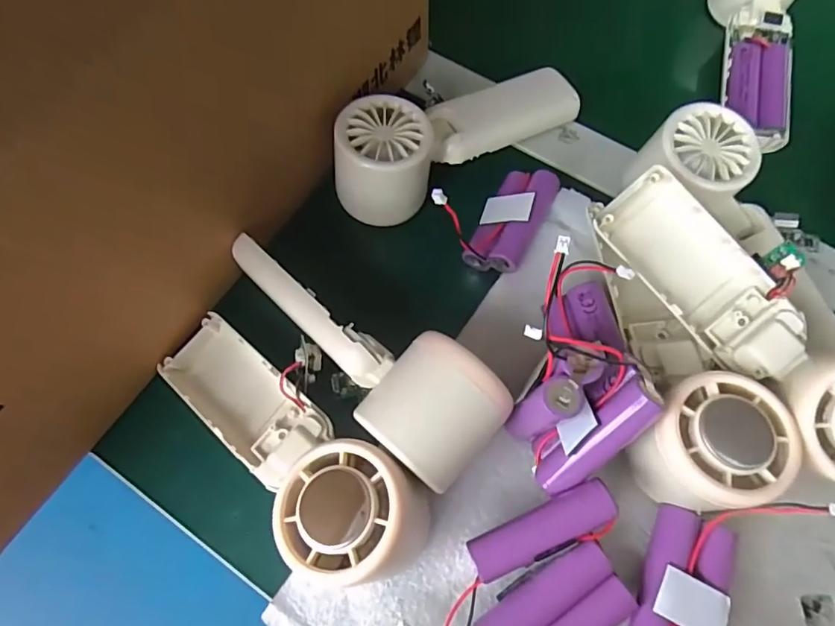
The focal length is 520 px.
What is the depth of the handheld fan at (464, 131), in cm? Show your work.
Edge pixels: (338, 201), (557, 70)
Actual span ~ 15.3 cm
Span in the image = sqrt((557 - 338)**2 + (201 - 70)**2) = 255 px
Distance = focal length * actual span / span in the image = 520 * 15.3 / 255 = 31.2 cm
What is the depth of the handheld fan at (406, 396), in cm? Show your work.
Edge pixels: (242, 234), (483, 449)
Actual span ~ 16.0 cm
Span in the image = sqrt((483 - 242)**2 + (449 - 234)**2) = 323 px
Distance = focal length * actual span / span in the image = 520 * 16.0 / 323 = 25.8 cm
